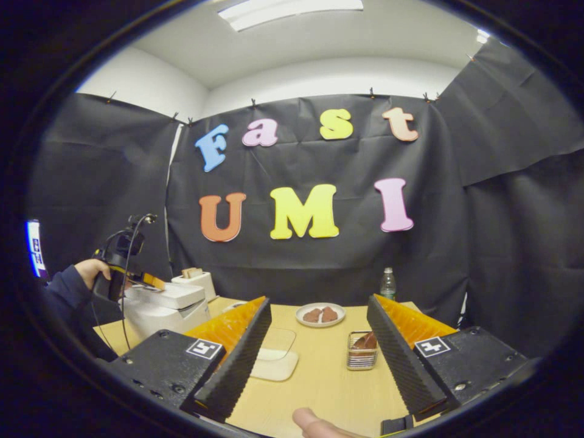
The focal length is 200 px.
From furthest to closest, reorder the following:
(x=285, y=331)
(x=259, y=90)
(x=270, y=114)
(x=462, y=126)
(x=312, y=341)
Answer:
(x=259, y=90) → (x=270, y=114) → (x=462, y=126) → (x=285, y=331) → (x=312, y=341)

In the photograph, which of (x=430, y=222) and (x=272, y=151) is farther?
(x=272, y=151)

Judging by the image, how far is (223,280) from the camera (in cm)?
98.8

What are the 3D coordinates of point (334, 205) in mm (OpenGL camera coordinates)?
(216, 77, -989)

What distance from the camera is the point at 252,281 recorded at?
997mm

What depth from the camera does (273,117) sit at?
3.779 ft

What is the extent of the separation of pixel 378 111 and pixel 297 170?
2.337 feet

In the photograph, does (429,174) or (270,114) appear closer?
(429,174)

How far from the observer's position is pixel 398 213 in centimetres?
87.2

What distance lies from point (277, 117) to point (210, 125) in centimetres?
49.9

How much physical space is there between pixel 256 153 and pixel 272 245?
0.623m

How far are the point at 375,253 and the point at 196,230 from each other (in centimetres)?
96.8

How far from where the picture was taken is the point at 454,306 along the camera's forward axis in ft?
2.273

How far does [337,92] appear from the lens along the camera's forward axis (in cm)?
118.5

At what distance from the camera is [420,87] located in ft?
3.470

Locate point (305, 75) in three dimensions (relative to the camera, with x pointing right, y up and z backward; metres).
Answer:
(0.074, 1.675, -1.498)

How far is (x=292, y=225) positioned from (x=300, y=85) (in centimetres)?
156.5

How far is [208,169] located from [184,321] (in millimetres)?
1001

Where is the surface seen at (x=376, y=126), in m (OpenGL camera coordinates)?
(0.492, 0.649, -0.989)

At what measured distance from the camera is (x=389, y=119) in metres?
0.972

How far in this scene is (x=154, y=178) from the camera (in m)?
1.010

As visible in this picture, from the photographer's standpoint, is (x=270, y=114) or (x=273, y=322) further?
(x=270, y=114)

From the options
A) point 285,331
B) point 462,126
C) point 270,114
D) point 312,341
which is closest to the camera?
point 312,341
